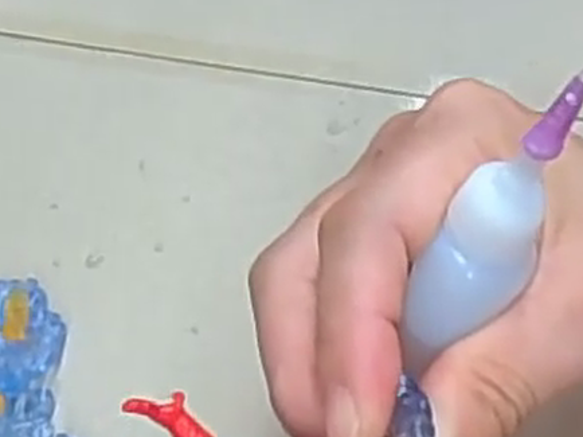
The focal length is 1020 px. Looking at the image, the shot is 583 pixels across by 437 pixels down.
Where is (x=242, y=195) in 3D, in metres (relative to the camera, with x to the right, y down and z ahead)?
(-0.016, -0.008, 0.339)

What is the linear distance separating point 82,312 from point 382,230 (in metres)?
0.15

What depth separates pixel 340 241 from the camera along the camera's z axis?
7.84 inches

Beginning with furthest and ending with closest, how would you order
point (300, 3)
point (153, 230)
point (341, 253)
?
point (300, 3)
point (153, 230)
point (341, 253)

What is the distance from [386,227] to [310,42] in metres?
0.18

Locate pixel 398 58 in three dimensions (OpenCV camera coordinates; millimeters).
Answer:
(38, -56, 356)

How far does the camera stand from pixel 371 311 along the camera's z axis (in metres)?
0.19

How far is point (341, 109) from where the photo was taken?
350 mm

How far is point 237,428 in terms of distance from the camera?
30.2 centimetres

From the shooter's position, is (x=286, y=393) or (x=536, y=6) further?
(x=536, y=6)

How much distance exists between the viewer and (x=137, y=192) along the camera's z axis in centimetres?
34.2

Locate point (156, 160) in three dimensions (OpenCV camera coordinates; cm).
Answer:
(-4.6, -2.0, 34.6)

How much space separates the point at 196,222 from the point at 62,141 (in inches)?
2.26

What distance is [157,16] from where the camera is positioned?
1.215ft

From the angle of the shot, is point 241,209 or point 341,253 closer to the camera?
point 341,253

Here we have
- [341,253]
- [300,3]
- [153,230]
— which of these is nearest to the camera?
[341,253]

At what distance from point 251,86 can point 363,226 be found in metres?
0.17

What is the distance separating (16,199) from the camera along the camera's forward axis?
1.114ft

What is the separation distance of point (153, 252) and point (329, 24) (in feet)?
0.34

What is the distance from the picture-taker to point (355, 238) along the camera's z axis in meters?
0.20

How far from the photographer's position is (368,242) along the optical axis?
0.20m

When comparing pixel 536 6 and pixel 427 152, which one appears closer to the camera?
pixel 427 152

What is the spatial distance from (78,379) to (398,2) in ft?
0.57
